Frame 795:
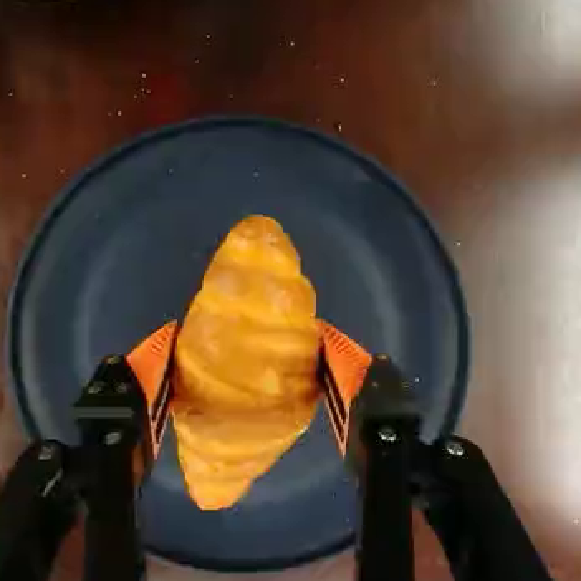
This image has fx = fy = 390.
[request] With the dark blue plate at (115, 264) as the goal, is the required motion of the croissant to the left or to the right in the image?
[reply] Left
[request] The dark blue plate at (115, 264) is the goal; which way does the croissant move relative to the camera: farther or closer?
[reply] Farther
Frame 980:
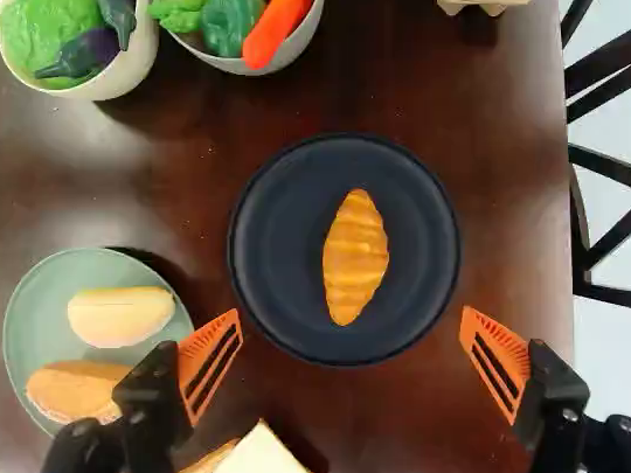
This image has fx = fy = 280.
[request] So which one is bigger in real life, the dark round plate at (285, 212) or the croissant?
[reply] The dark round plate
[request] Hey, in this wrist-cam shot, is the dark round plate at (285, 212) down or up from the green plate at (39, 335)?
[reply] Up
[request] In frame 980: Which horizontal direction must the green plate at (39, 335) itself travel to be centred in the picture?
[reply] Right
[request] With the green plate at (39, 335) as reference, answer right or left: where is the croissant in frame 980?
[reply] Right
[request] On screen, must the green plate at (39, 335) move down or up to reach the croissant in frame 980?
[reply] Up
